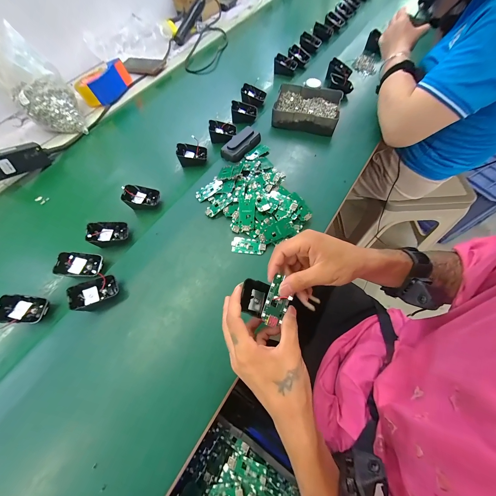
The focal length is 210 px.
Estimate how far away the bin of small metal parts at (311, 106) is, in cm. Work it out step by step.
Opposite edges: (273, 104), (339, 115)
True size ≈ 17.0 cm
Size in pixels = √((339 - 273)² + (115 - 104)²) = 67 px
Distance from the camera = focal length × true size / size in pixels = 210 × 17.0 / 67 = 53.3 cm
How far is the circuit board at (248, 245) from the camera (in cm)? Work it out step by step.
Opposite edges: (230, 244), (266, 247)
True size ≈ 6.8 cm
Size in pixels = √((266 - 230)² + (247 - 244)²) = 36 px
Distance from the camera = focal length × true size / size in pixels = 210 × 6.8 / 36 = 39.7 cm
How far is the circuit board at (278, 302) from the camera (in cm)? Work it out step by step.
Opposite edges: (284, 275), (268, 326)
True size ≈ 6.6 cm
Size in pixels = √((284 - 268)² + (326 - 275)²) = 53 px
Distance from the camera = focal length × true size / size in pixels = 210 × 6.6 / 53 = 26.2 cm
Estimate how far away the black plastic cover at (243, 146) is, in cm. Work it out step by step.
Opposite edges: (224, 159), (257, 131)
True size ≈ 10.3 cm
Size in pixels = √((257 - 224)² + (159 - 131)²) = 43 px
Distance from the camera = focal length × true size / size in pixels = 210 × 10.3 / 43 = 50.3 cm
